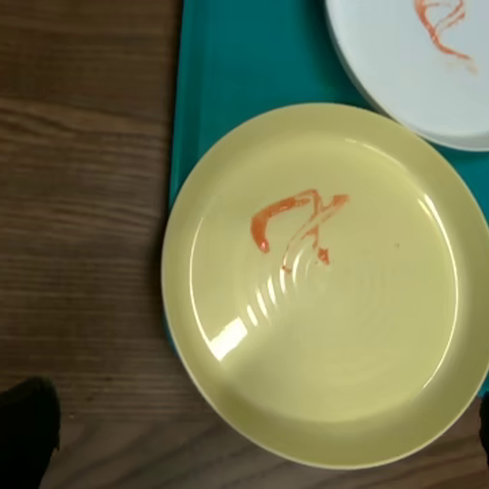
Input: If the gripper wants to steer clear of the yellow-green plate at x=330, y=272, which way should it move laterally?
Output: Left.
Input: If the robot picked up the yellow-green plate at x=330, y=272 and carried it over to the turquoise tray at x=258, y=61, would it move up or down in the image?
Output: Up.
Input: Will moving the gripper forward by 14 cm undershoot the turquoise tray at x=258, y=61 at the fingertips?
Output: Yes.
